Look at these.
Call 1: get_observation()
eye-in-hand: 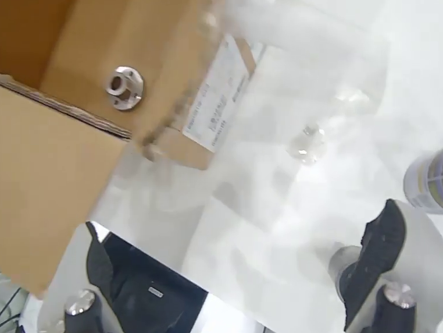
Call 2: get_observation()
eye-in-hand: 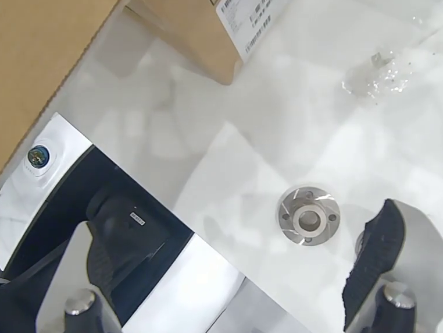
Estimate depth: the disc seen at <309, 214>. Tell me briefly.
The disc seen at <309, 214> sits about 25.2 cm away.
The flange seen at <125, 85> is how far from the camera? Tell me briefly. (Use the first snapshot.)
About 34.5 cm.
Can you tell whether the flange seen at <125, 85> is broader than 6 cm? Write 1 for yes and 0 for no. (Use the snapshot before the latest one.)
0
